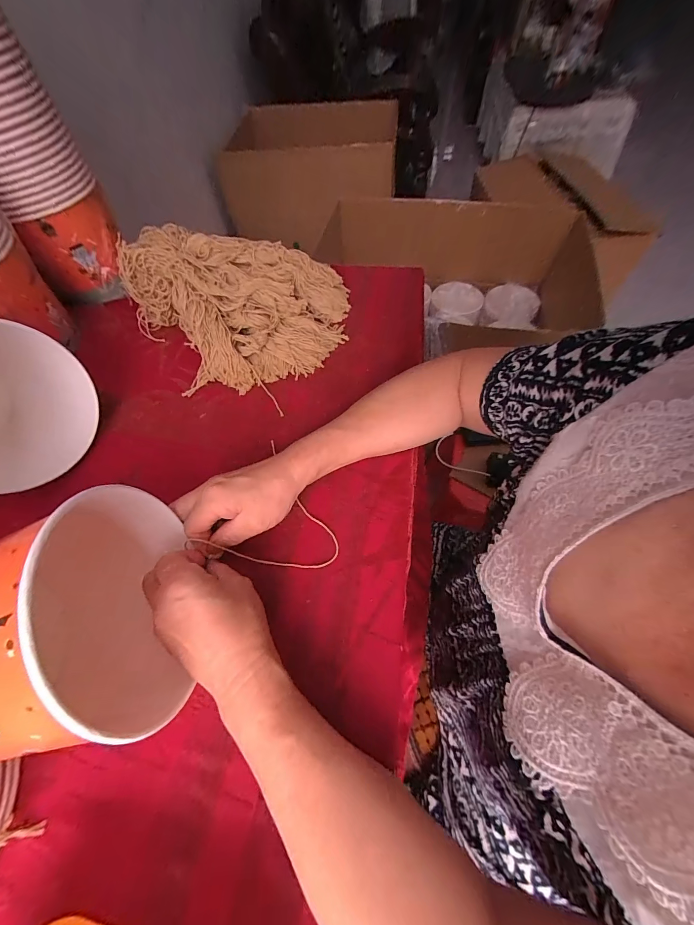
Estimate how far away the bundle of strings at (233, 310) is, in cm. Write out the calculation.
Opposite edges: (124, 289), (348, 289)
Actual size ≈ 31.6 cm
Size in pixels = 348 - 124 = 224 px
Focal length ≈ 330 px
Distance = focal length · actual size / size in pixels = 330 · 31.6 / 224 = 46.6 cm
